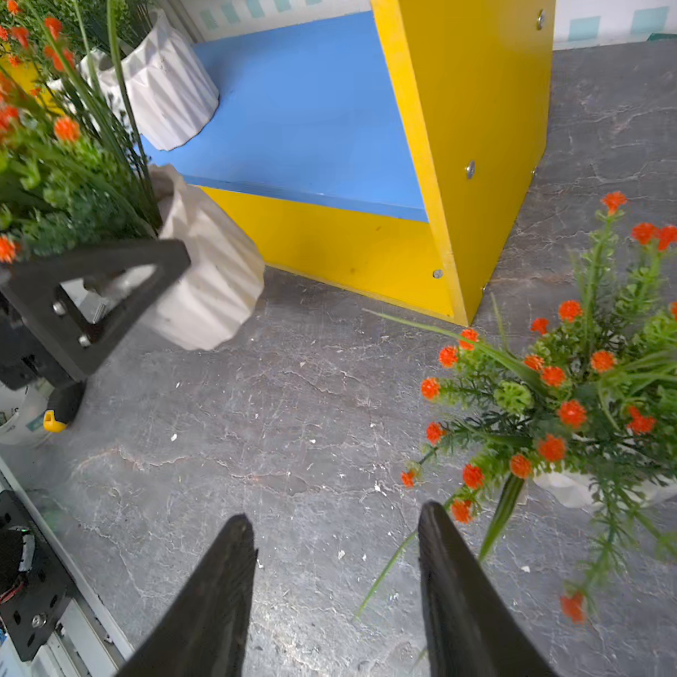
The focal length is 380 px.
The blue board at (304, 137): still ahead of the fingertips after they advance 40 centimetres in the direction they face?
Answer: nope
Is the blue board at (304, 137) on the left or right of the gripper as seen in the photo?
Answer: left
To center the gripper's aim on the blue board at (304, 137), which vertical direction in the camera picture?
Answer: up
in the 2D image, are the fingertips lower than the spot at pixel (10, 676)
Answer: nope
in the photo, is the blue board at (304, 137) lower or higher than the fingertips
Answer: higher
